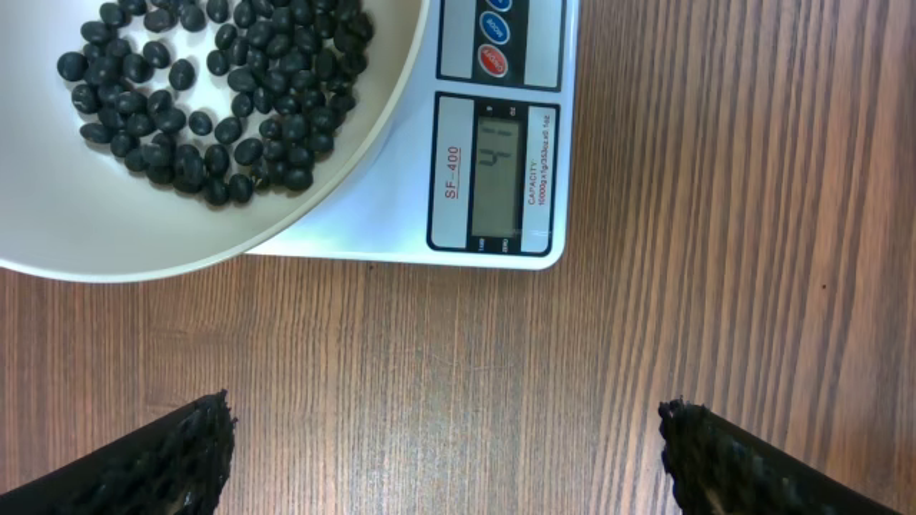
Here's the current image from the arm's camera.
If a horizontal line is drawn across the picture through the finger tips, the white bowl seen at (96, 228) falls above it.
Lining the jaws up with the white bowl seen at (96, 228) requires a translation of 0.118 meters left and 0.015 meters up.
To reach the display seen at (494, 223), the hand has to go right.
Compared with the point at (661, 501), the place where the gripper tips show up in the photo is higher.
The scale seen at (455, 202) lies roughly 0.120 meters from the fingertips.
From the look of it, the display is 0.203 meters from the camera.
